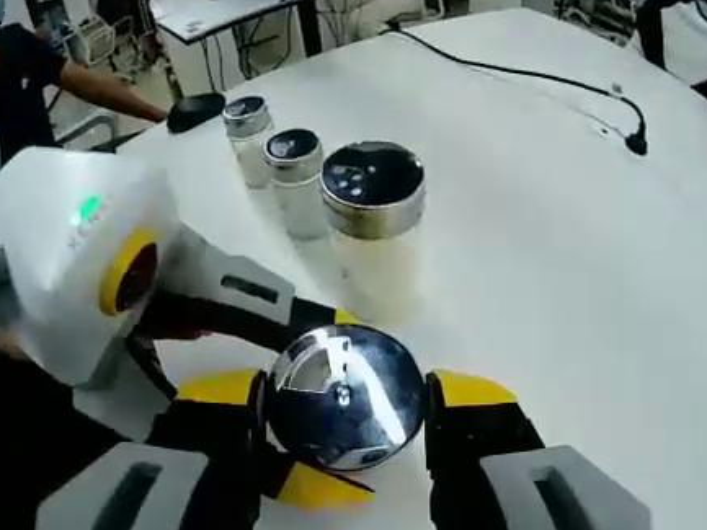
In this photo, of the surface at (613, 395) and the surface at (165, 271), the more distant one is the surface at (613, 395).
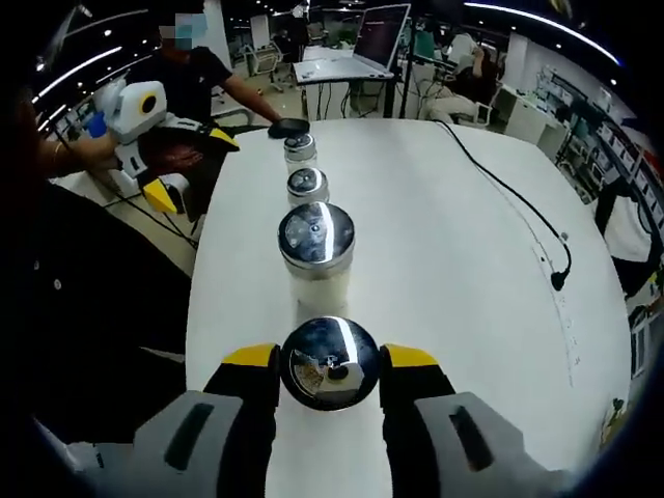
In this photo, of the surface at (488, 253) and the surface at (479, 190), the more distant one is the surface at (479, 190).
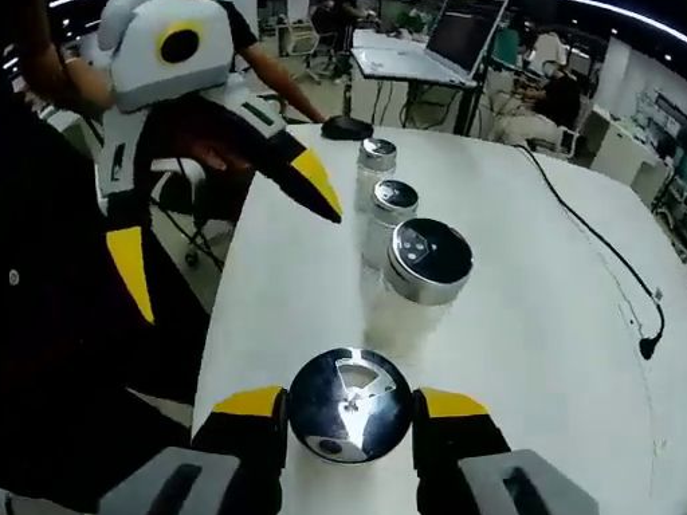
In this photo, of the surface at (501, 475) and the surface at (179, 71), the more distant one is the surface at (179, 71).
